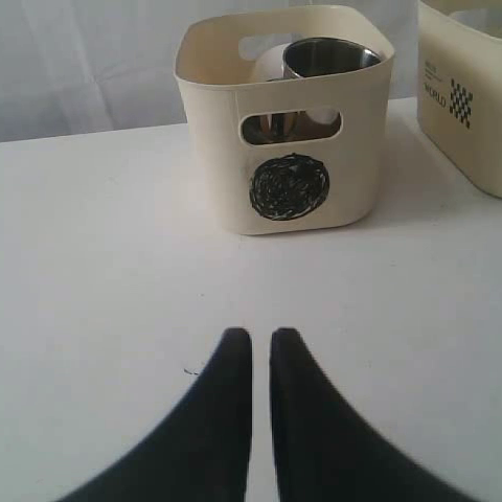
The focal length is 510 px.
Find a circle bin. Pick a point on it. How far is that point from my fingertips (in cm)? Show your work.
Where the fingertips would meet: pixel (260, 365), depth ~ 12.0 cm
Circle bin: pixel (287, 188), depth ~ 42.5 cm
Forward = object depth - fingertip depth = 42.5 - 12.0 = 30.5 cm
Right of the fingertips ~ 2.6 cm
Down from the fingertips ~ -6.4 cm
Total distance = sqrt(forward**2 + right**2 + down**2) = sqrt(30.5**2 + 2.6**2 + (-6.4)**2) = 31.3 cm
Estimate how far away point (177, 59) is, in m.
0.449
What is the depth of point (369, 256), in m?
0.435
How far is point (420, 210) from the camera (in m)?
0.484
